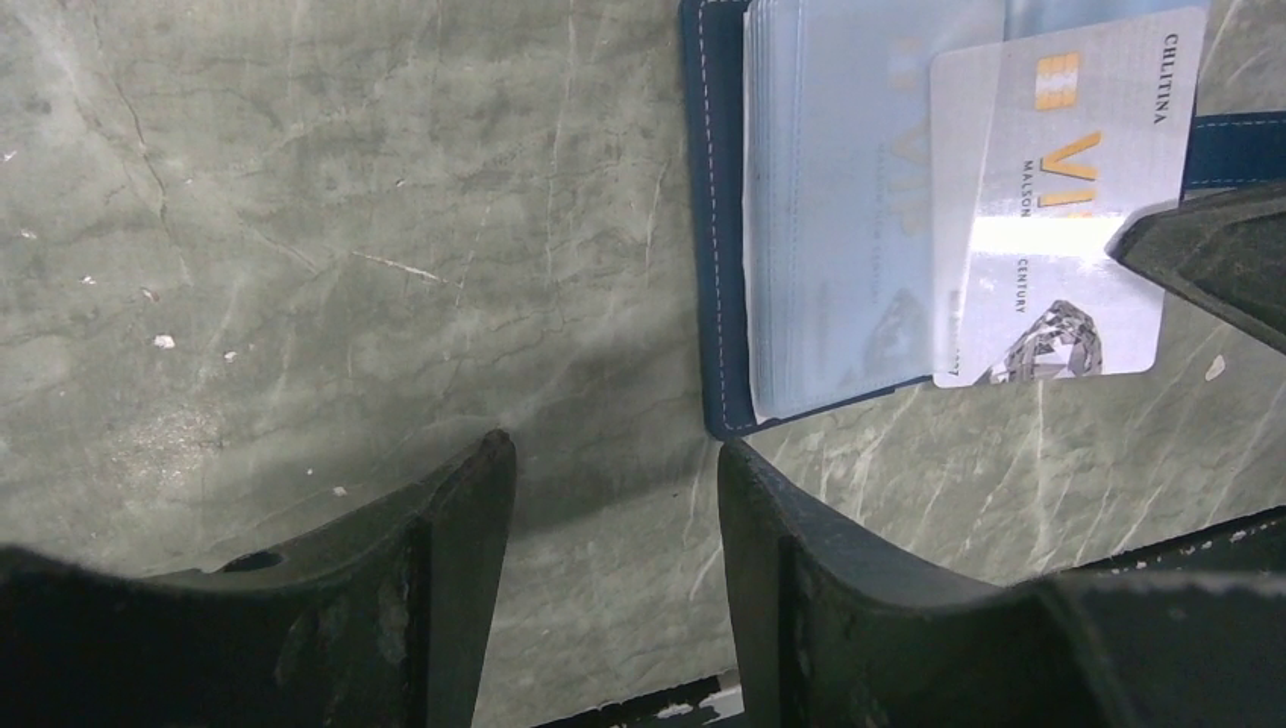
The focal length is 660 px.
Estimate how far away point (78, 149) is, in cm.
11.0
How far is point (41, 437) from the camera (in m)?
0.121
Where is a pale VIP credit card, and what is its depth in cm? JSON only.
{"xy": [1078, 114], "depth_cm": 15.1}
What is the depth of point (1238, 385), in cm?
24.7
